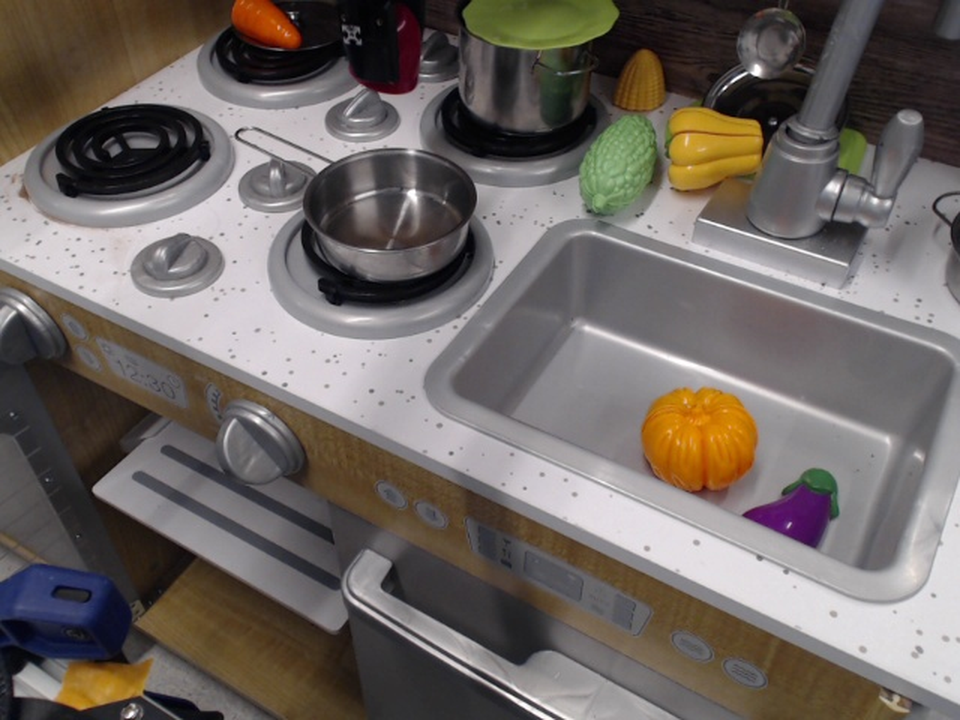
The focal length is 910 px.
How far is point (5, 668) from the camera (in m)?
0.194
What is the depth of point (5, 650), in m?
0.196
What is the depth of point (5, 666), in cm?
19.4
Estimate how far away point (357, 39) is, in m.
0.472
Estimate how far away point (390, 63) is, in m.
0.497
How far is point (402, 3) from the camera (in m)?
0.532
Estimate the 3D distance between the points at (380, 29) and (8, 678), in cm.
37.7
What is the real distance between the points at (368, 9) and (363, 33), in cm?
1.3
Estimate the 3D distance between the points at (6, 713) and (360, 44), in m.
0.370
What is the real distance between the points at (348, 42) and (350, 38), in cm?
0.3
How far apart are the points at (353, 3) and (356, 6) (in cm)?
0.3
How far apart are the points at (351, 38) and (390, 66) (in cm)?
3.2
